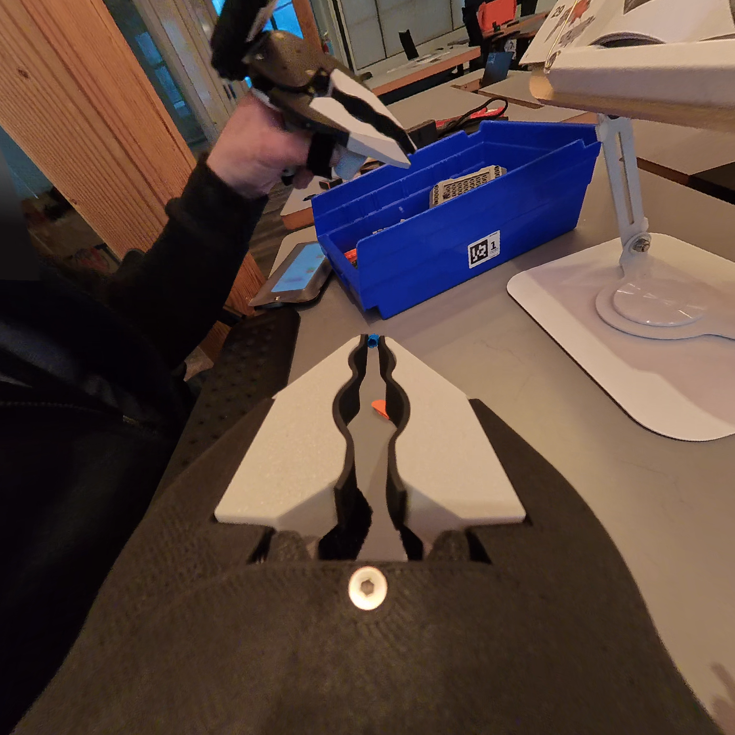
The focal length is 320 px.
Now determine: the surface at (x=195, y=158) or the surface at (x=341, y=397), which is farther from the camera?
the surface at (x=195, y=158)

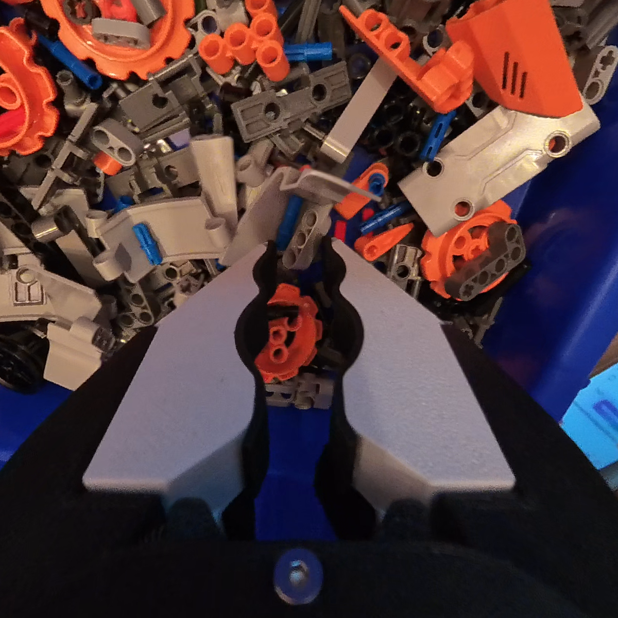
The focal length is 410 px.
Now determine: the surface at (x=472, y=40) or the surface at (x=445, y=142), which is farther from the camera?
the surface at (x=445, y=142)

